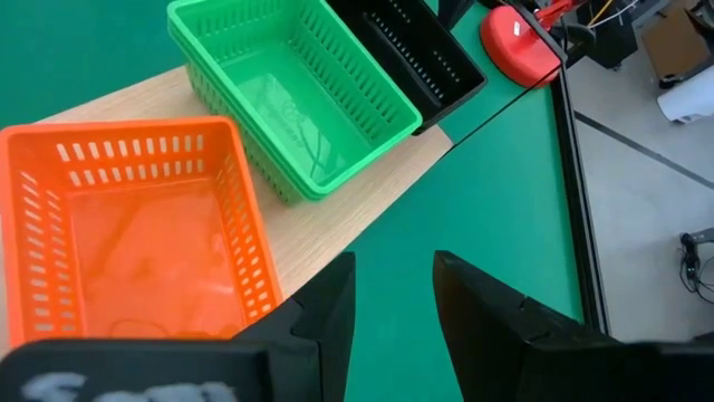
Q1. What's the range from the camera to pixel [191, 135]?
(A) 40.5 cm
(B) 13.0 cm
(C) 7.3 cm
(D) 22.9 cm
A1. D

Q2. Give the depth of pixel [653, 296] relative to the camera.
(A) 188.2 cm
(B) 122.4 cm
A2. A

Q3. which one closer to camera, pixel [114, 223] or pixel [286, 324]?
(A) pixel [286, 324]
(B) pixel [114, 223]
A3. A

